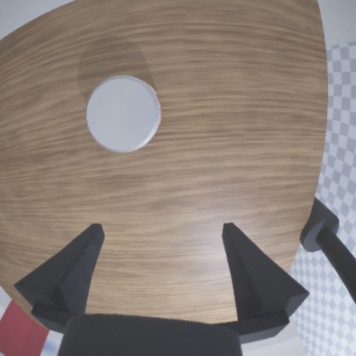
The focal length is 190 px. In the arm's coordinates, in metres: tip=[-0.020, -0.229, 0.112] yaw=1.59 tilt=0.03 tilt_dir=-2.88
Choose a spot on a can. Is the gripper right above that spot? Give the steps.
Can: at (122, 113)
Spot straight below the gripper: (170, 155)
Gap right in the picture ≈ -0.047 m
Gap up in the picture ≈ 0.058 m
Picture right, in the arm's axes = (cos(yaw), sin(yaw)) = (cos(1.59), sin(1.59)) = (-0.019, 1.000)
Picture up, in the arm's axes = (-sin(yaw), cos(yaw)) = (-1.000, -0.019)
Move = gap right × picture right + gap up × picture up = -0.047 × (-0.019, 1.000) + 0.058 × (-1.000, -0.019) = (-0.057, -0.048) m
Target = tip + move = (-0.020, -0.229) + (-0.057, -0.048) = (-0.077, -0.277) m
Length of the move = √((-0.057)² + (-0.048)²) = 0.075 m
Lined up (within 0.02 m)? 0.075 ≥ 0.02, so no
